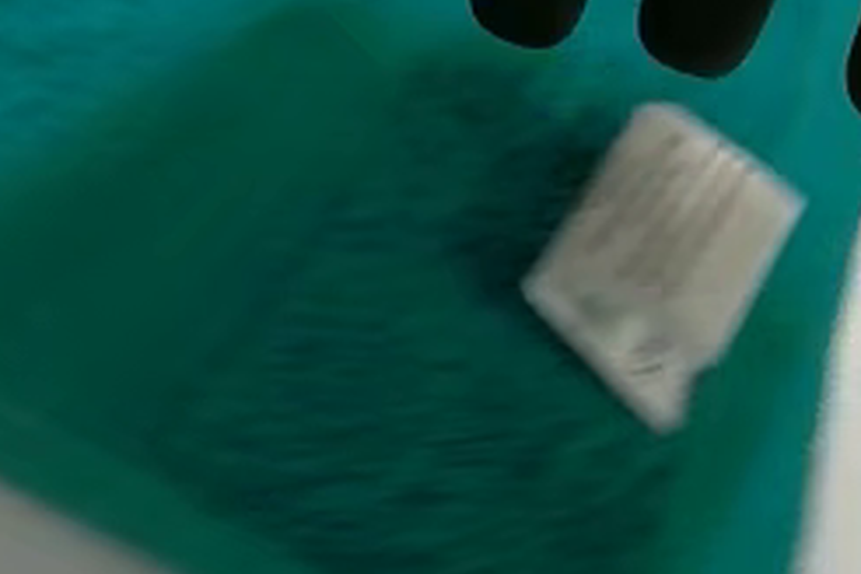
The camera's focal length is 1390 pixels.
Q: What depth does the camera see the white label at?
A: 16.7 cm
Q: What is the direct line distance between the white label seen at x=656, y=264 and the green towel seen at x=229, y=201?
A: 5.2 cm
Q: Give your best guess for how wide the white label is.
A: 2.3 cm
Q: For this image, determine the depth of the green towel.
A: 16.1 cm
